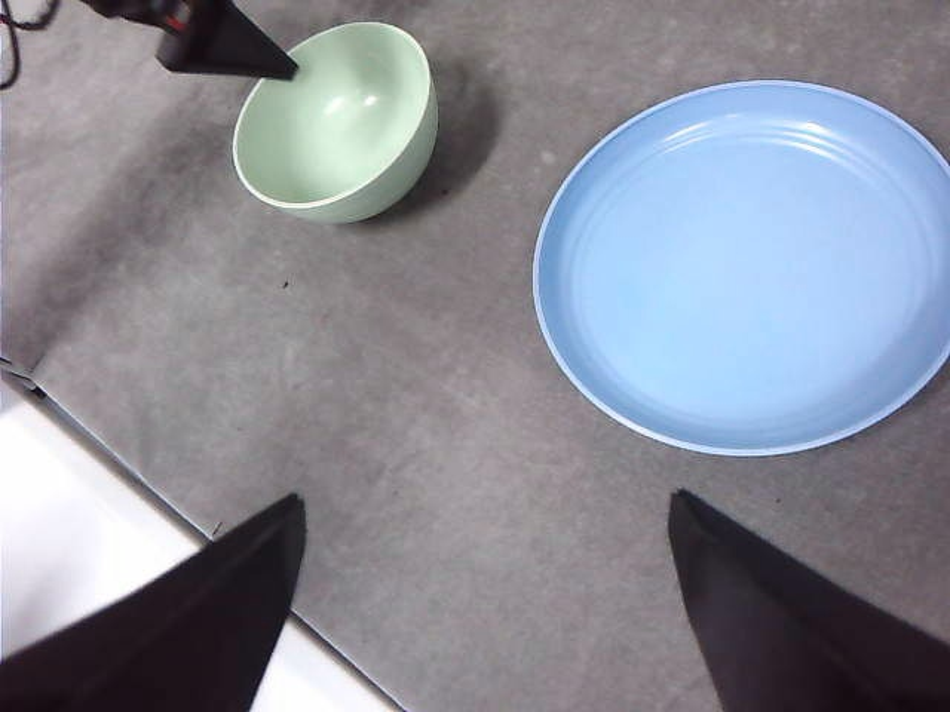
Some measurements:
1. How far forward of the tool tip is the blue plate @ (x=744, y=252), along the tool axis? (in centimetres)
24.0 cm
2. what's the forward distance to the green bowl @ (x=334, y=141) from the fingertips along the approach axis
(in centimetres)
38.3 cm
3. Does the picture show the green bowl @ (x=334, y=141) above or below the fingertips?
above
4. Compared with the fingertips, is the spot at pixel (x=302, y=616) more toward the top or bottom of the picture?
bottom
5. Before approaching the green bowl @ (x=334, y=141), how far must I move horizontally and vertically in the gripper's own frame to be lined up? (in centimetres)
left by 10.5 cm and up by 4.1 cm
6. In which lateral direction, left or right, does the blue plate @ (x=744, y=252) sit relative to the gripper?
right
